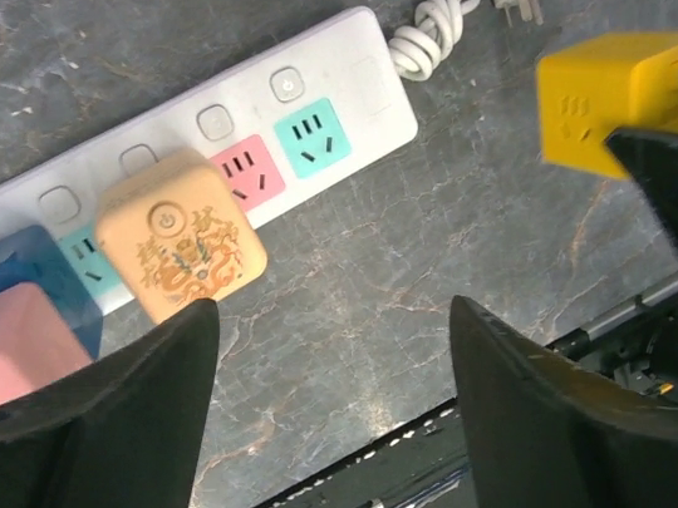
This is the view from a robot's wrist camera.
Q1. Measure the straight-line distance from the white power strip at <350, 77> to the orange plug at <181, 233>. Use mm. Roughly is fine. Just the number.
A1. 130

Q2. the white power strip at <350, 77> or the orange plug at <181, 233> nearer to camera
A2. orange plug

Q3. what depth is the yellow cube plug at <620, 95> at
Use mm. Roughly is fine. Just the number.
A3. 248

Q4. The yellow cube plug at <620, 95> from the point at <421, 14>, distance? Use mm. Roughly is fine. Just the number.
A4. 122

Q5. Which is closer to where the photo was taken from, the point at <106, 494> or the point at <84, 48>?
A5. point at <106, 494>

